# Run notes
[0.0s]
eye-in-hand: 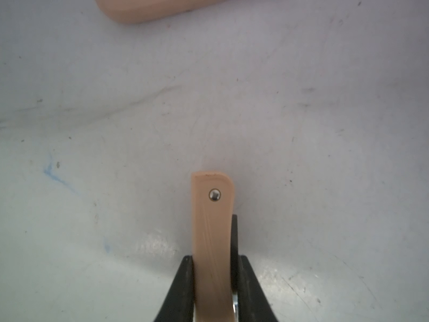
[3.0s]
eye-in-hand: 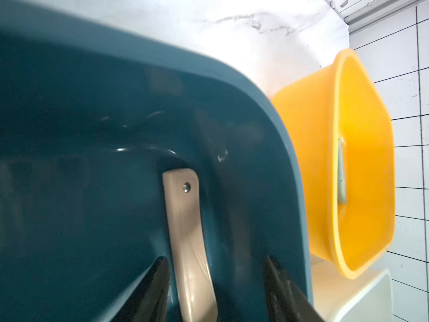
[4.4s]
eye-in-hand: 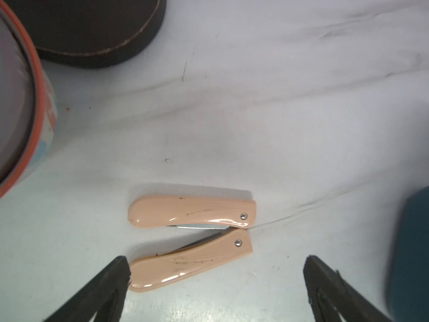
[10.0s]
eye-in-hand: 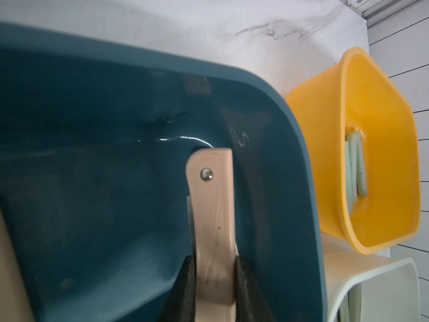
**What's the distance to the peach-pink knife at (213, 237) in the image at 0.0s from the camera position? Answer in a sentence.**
I'd say 0.084 metres.

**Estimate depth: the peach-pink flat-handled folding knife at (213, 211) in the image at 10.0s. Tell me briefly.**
Close to 0.084 metres.

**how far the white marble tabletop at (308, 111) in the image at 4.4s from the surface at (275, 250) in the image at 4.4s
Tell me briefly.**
Around 0.123 metres, point to point.

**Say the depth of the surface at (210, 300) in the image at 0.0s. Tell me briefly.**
Roughly 0.078 metres.

